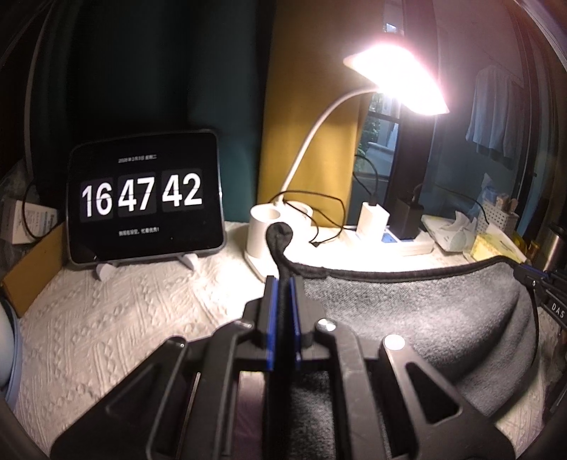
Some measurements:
### Who's farther from the camera here, the point at (406, 155) or the point at (205, 171)?
The point at (406, 155).

### How far is the point at (363, 321) from where the picture was taken? (Unit: mm)
118 millimetres.

### What's the distance to the point at (152, 253) from the camera position? (Unit: mm)
261 millimetres.

### Depth to the point at (410, 224), please. (Unit: mm)
336 millimetres.

### Give an estimate of the distance between the point at (359, 82) and the point at (205, 171). (Unit: mm)
263 millimetres.

### Can you tell if the point at (359, 82) is more than 100 millimetres away from the camera? Return a boolean.
True

